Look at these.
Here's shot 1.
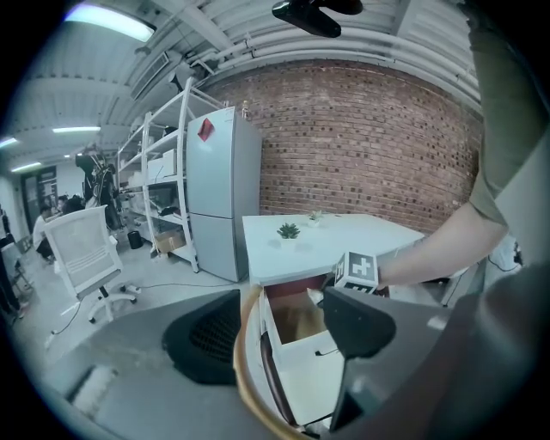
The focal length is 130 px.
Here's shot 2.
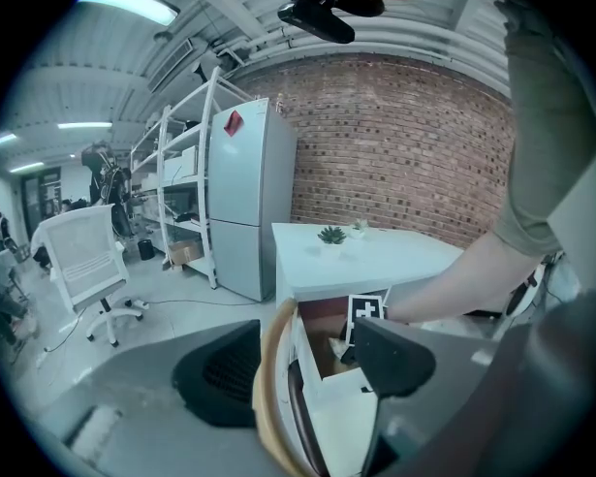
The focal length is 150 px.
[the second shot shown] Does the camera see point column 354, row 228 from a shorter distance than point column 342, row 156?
Yes.

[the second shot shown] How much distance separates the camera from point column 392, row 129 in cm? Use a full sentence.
From the lens, point column 392, row 129 is about 94.3 cm away.

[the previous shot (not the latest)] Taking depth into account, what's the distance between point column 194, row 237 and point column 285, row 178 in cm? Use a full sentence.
A straight line from point column 194, row 237 to point column 285, row 178 would be 112.2 cm long.

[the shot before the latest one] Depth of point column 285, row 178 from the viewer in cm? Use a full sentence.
Measured from the camera, point column 285, row 178 is 134.2 cm away.

